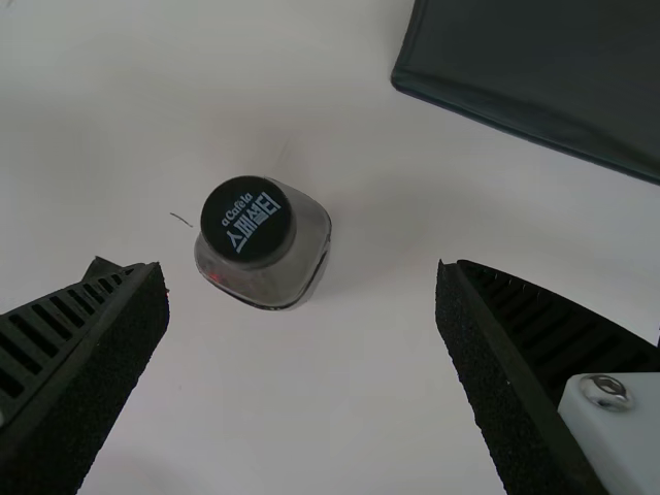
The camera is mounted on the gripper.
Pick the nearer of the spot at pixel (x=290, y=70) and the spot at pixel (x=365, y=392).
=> The spot at pixel (x=365, y=392)
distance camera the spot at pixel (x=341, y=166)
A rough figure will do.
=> 35 centimeters
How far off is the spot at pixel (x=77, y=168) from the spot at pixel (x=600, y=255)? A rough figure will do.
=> 45 centimeters
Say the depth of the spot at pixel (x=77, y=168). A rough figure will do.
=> 34 centimeters
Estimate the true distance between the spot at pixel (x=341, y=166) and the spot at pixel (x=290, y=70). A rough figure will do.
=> 10 centimeters
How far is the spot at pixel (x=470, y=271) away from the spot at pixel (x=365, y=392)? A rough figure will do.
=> 23 centimeters
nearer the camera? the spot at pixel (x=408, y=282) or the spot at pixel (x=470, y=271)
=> The spot at pixel (x=470, y=271)
